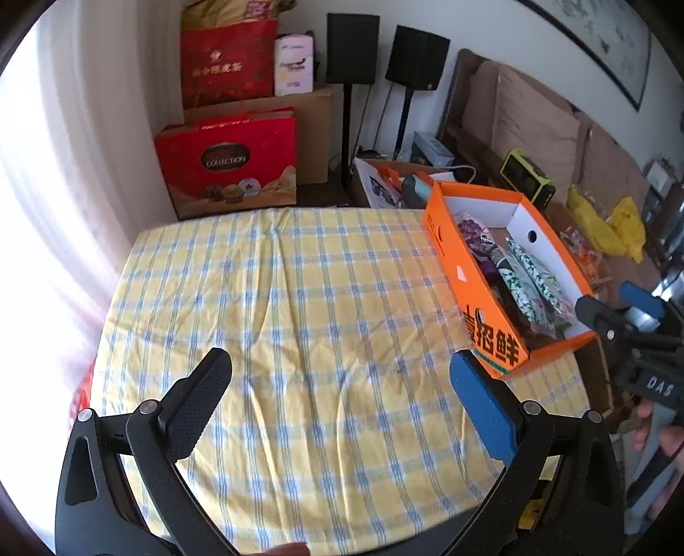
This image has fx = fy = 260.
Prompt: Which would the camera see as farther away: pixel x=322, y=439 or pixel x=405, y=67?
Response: Pixel x=405, y=67.

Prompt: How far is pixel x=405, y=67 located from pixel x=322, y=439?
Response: 0.936m.

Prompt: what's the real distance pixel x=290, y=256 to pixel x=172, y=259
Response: 0.159m.

